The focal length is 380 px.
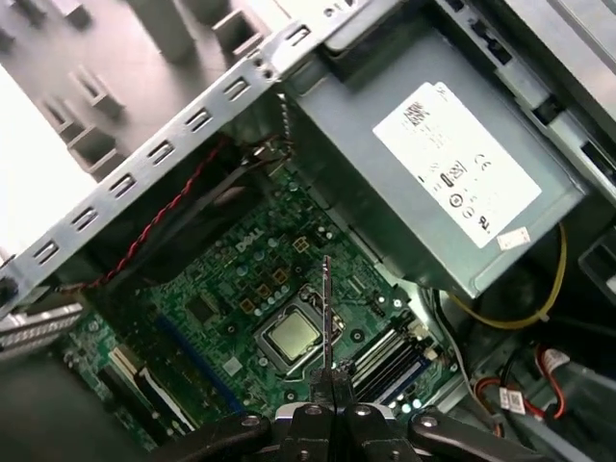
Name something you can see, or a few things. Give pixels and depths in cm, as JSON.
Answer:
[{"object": "power supply", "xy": [432, 163], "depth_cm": 18.5}]

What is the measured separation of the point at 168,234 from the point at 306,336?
0.564ft

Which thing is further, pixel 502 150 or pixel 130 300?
pixel 130 300

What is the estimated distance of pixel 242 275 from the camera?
1.057 ft

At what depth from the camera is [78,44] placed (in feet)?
1.106

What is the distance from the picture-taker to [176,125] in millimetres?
168

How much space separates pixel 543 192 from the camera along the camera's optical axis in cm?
18.5

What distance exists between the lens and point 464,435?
0.106 m

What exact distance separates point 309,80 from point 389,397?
0.248 meters

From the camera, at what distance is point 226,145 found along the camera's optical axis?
0.624 ft

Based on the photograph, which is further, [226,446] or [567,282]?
[567,282]

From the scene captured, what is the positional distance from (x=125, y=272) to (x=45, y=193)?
0.730ft

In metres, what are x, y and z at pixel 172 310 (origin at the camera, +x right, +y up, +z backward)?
(-0.113, -0.062, -0.320)

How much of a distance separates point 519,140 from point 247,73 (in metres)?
0.134

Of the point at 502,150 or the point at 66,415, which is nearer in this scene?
the point at 502,150

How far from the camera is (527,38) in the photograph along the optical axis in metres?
0.176

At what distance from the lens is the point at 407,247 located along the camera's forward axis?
0.216 metres

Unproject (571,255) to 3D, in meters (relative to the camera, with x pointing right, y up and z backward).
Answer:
(0.186, -0.014, -0.266)
